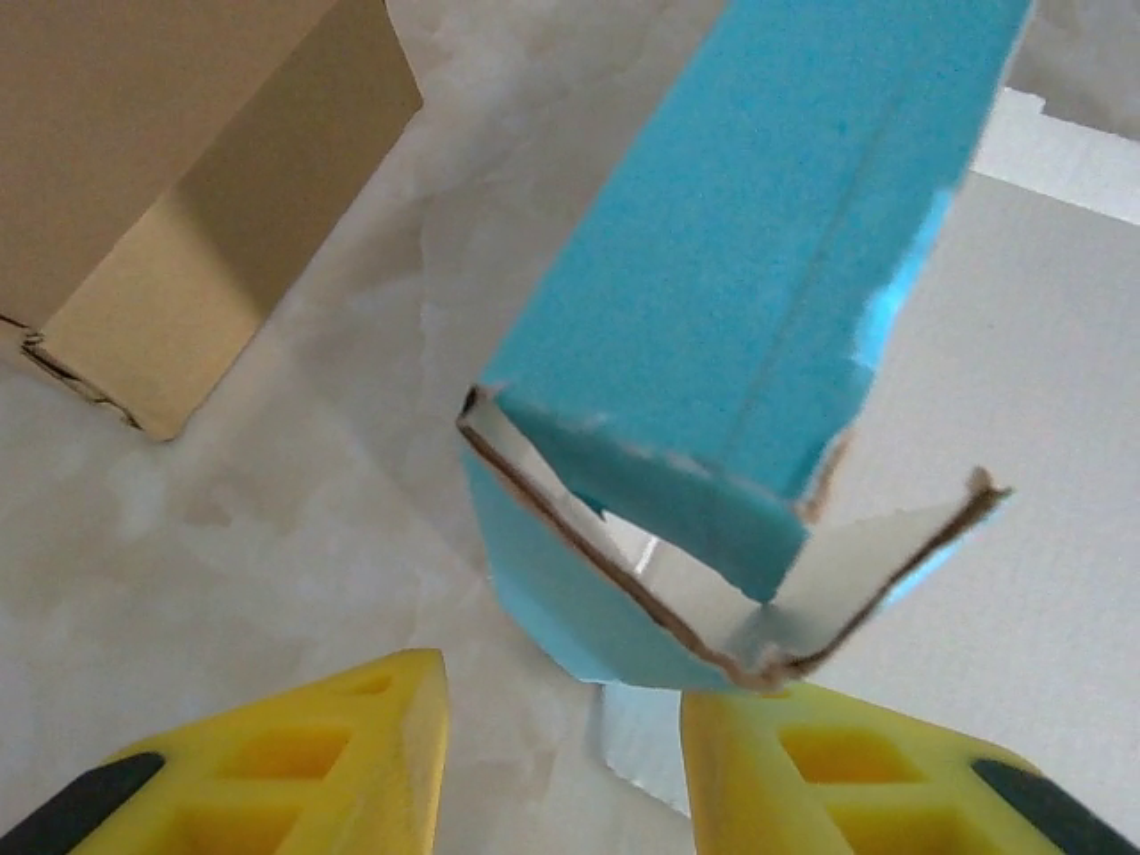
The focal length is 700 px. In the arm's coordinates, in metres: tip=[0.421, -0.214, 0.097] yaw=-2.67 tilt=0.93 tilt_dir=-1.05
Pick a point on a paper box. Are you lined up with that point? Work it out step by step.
Paper box: at (674, 387)
Spot straight below the gripper: (582, 732)
Error right in the image ~ 0.010 m
Error up in the image ~ 0.011 m
Image right, in the arm's axes = (cos(yaw), sin(yaw)) = (cos(-2.67), sin(-2.67)) = (-0.891, -0.454)
Image up, in the arm's axes = (-sin(yaw), cos(yaw)) = (0.454, -0.891)
Move = error right * image right + error up * image up = 0.010 * (-0.891, -0.454) + 0.011 * (0.454, -0.891) = (-0.004, -0.014) m
Goal = tip + move = (0.421, -0.214) + (-0.004, -0.014) = (0.417, -0.228) m
Length of the move = sqrt((-0.004)**2 + (-0.014)**2) = 0.015 m
Lined up (within 0.02 m)? 0.015 < 0.02, so yes
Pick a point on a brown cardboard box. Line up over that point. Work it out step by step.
Brown cardboard box: at (187, 141)
Spot straight below the gripper: (582, 732)
Error right in the image ~ -0.101 m
Error up in the image ~ 0.138 m
Image right, in the arm's axes = (cos(yaw), sin(yaw)) = (cos(-2.67), sin(-2.67)) = (-0.891, -0.454)
Image up, in the arm's axes = (-sin(yaw), cos(yaw)) = (0.454, -0.891)
Move = error right * image right + error up * image up = -0.101 * (-0.891, -0.454) + 0.138 * (0.454, -0.891) = (0.153, -0.077) m
Goal = tip + move = (0.421, -0.214) + (0.153, -0.077) = (0.574, -0.291) m
Length of the move = sqrt(0.153**2 + (-0.077)**2) = 0.171 m
Lined up before moving (within 0.02 m)? 0.171 >= 0.02, so no
